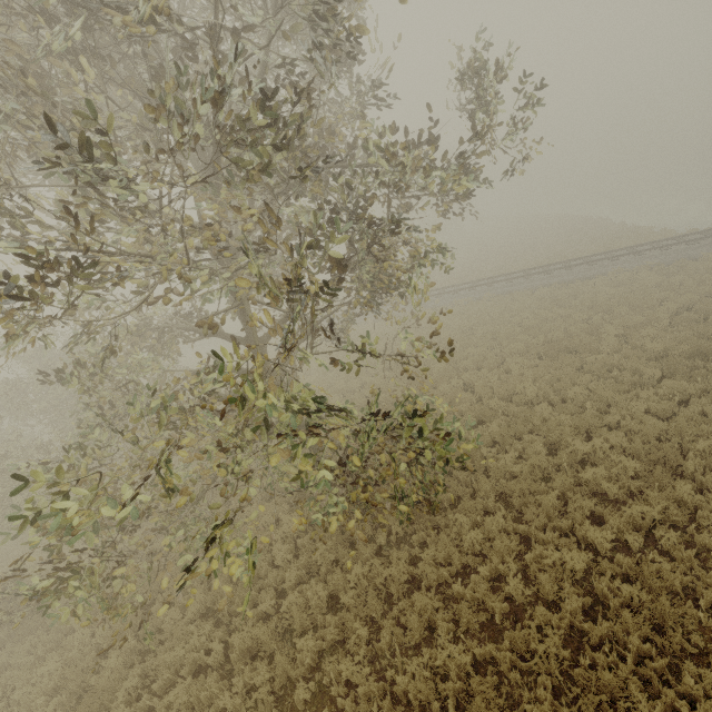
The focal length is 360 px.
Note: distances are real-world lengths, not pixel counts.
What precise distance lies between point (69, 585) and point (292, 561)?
4684 millimetres

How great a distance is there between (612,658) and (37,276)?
9.11m

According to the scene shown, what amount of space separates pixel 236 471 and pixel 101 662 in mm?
7102

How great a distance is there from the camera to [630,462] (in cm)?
837

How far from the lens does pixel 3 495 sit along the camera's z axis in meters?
12.5

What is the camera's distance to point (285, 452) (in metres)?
4.66

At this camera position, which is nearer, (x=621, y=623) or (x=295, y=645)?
(x=621, y=623)

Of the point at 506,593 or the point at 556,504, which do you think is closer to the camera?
the point at 506,593

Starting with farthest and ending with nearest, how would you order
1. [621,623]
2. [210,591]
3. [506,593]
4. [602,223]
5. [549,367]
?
[602,223] > [549,367] > [210,591] > [506,593] > [621,623]

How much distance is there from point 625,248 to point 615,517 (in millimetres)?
22211

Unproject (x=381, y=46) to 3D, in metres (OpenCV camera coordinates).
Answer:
(0.58, -7.23, 8.31)

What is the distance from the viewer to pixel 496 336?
57.7 feet

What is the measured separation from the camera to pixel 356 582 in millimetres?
8000

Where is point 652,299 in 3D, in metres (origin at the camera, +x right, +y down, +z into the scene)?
(13.81, -2.62, 16.58)

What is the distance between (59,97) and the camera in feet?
15.4

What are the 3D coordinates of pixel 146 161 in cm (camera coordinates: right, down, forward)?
(-275, -254, 466)

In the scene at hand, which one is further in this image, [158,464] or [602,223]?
[602,223]

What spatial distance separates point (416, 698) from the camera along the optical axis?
19.7 feet

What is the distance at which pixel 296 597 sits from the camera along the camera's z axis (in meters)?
8.31

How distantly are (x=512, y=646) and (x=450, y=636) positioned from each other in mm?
1056

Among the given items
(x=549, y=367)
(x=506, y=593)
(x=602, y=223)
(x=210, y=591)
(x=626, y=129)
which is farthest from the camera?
(x=626, y=129)
